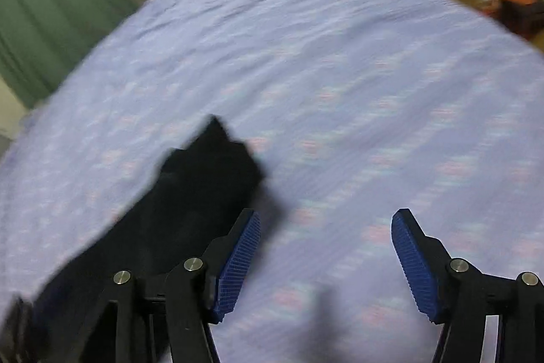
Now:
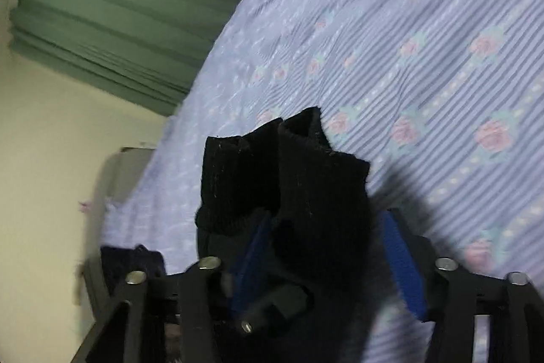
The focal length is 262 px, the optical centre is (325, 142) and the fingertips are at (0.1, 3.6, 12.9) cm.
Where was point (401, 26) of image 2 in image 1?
[226, 77]
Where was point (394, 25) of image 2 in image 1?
[222, 76]
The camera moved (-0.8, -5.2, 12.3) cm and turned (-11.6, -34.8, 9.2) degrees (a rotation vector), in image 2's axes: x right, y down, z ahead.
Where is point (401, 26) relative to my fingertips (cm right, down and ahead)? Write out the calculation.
In image 1: (226, 77)
Lens distortion: too large to triangulate
Estimated depth: about 20.5 cm
Right of the camera: about 6.6 cm
Down from the camera: about -10.1 cm
From the fingertips = (right, down, depth) - fingertips = (6.6, -10.1, 20.5) - (0.1, 3.6, 12.9) = (6.5, -13.7, 7.6) cm
Between the fingers? no
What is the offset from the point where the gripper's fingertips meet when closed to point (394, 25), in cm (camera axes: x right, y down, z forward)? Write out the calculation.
In image 1: (222, 76)
Lens distortion: too large to triangulate
Estimated depth: about 21.1 cm
Right of the camera: about 6.1 cm
Down from the camera: about -10.4 cm
From the fingertips = (right, down, depth) - fingertips = (6.1, -10.4, 21.1) - (0.1, 3.6, 12.9) = (6.0, -14.0, 8.2) cm
Between the fingers? no
